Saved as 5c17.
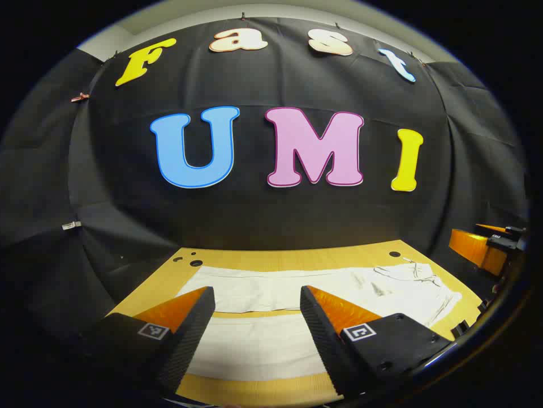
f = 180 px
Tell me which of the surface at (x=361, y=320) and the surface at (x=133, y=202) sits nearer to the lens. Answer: Closer: the surface at (x=361, y=320)
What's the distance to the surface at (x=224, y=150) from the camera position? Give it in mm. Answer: Looks like 562 mm.
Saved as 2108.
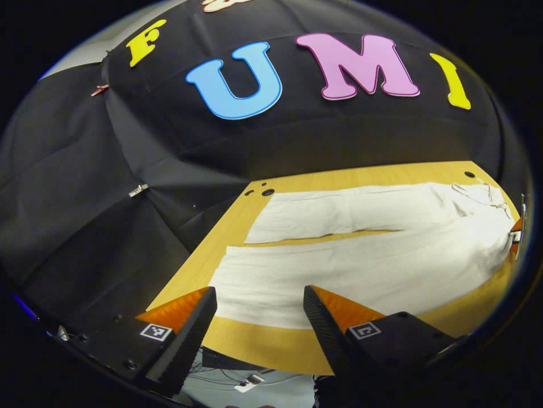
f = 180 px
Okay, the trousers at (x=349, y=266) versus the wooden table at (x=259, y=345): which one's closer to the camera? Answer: The wooden table is nearer the lens.
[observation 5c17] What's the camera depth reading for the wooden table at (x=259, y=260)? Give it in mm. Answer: The depth is 705 mm.
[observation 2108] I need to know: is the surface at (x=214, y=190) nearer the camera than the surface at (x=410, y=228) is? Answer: No.
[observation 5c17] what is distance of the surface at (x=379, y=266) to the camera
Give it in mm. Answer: That's 592 mm.
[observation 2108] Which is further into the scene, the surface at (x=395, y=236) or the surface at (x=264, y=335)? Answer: The surface at (x=395, y=236) is the more distant one.
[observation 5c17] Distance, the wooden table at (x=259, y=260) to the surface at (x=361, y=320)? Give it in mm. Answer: Looks like 656 mm.
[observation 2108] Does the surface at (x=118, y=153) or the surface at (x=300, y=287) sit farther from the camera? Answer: The surface at (x=118, y=153) is farther.
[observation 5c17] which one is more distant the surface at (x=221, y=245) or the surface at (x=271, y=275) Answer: I think the surface at (x=221, y=245).
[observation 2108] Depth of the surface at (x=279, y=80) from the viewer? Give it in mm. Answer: The depth is 451 mm.
